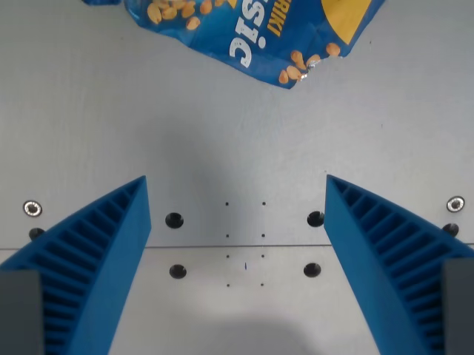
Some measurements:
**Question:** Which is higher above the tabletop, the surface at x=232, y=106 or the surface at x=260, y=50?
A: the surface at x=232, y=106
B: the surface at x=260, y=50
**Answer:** B

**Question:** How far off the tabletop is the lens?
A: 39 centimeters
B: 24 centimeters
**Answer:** A

